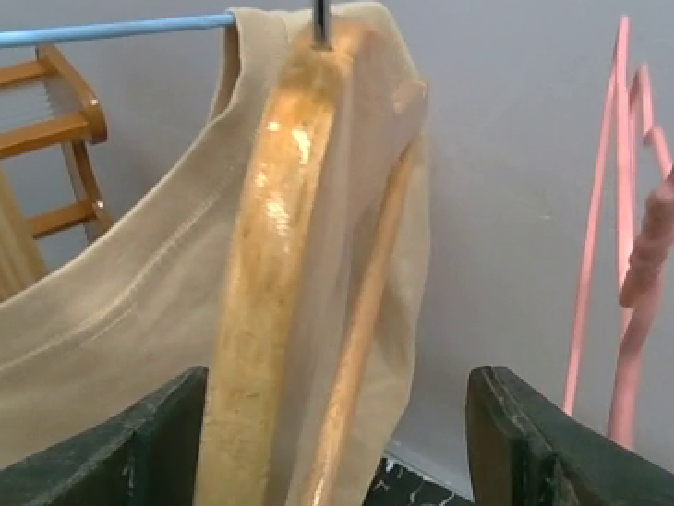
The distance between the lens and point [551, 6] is 0.39 m.
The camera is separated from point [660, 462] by 0.51 m.
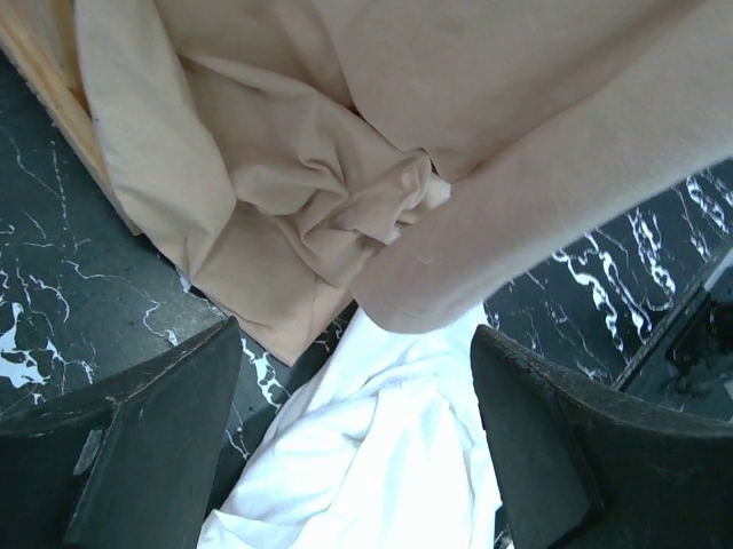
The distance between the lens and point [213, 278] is 0.34 m.
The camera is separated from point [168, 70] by 0.24 m.
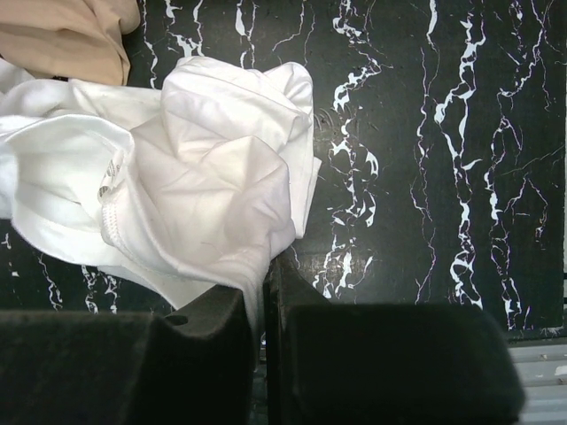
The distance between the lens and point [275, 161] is 0.21 m.
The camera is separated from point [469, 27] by 0.36 m.
